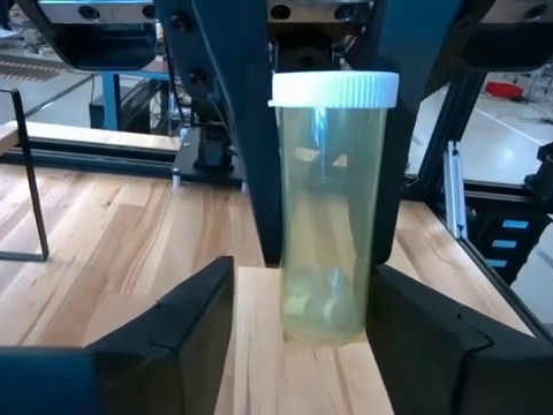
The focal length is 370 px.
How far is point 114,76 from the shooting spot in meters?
1.50

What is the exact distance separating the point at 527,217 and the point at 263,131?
71.3 cm

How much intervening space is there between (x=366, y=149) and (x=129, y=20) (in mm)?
97

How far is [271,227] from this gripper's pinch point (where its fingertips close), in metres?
0.02

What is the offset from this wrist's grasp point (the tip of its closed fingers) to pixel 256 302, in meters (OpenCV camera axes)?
(-0.029, 0.077, 0.271)

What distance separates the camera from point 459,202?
0.57 m

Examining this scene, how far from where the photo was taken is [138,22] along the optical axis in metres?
0.13

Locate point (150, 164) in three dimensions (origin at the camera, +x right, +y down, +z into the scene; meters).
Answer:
(-0.201, -0.069, 0.591)

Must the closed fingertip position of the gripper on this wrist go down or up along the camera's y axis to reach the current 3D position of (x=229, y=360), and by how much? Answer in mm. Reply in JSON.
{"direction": "down", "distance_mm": 111}

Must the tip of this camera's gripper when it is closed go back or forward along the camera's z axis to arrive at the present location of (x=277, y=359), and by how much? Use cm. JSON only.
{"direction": "forward", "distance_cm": 21.4}

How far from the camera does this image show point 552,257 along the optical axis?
222.9cm

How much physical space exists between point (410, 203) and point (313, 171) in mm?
593

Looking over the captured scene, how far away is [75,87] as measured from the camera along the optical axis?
3.69 meters

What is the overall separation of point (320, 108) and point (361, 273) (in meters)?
0.04

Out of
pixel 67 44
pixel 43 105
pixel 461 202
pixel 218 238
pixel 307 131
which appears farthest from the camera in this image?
pixel 43 105

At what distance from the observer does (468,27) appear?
11.7 centimetres

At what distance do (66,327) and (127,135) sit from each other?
1.524 ft

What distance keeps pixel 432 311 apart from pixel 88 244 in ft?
1.41

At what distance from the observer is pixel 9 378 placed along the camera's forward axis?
33 mm

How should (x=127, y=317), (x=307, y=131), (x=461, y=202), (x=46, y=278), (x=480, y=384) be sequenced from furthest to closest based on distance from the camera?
(x=461, y=202), (x=46, y=278), (x=127, y=317), (x=307, y=131), (x=480, y=384)

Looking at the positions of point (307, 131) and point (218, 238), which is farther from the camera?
point (218, 238)

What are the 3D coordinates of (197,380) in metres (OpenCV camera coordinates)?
(-0.014, 0.031, 0.066)

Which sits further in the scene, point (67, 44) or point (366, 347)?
point (366, 347)

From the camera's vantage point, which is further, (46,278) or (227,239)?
(227,239)

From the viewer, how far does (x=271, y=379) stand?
12.04 inches

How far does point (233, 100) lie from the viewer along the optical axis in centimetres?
8.9

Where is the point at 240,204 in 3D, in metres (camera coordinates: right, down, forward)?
(-0.054, -0.004, 0.551)
